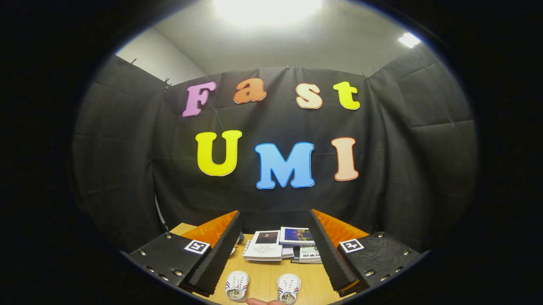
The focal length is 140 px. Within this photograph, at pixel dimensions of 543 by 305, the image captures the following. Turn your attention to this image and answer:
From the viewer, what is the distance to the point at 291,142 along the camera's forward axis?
0.843m

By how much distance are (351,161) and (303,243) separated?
63.7cm

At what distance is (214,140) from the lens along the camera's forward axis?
86.9 centimetres

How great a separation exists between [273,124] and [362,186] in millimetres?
776

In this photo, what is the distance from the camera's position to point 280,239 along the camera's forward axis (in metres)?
0.576

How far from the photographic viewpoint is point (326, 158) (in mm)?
829

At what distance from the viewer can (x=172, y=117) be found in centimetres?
91.5

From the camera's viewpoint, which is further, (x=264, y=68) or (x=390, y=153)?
(x=264, y=68)

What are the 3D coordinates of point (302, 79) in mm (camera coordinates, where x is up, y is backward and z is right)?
(678, -882, 200)

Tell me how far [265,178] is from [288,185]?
148mm

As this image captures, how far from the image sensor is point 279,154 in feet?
2.748

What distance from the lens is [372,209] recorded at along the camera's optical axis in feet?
2.525

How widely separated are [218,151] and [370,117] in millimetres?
1082

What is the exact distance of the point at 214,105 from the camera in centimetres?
90.2

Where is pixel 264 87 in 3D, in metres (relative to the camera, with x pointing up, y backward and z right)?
(0.587, -0.892, -0.082)

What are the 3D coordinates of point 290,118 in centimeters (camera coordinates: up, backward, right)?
(29.2, -85.5, 9.4)

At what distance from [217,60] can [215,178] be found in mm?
2982

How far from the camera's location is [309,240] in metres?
0.557

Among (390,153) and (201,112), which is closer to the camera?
(390,153)

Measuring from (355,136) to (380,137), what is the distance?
0.656 ft
